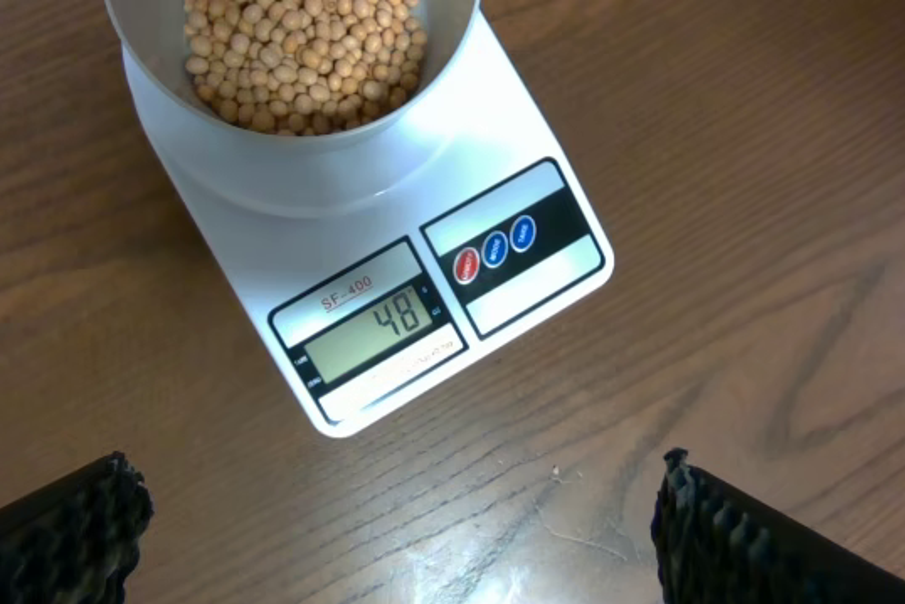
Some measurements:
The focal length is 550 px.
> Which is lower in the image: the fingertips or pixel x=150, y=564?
pixel x=150, y=564
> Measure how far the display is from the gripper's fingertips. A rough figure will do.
14 cm
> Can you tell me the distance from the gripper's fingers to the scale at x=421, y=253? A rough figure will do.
15 cm
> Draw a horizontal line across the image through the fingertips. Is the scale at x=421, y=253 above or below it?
above
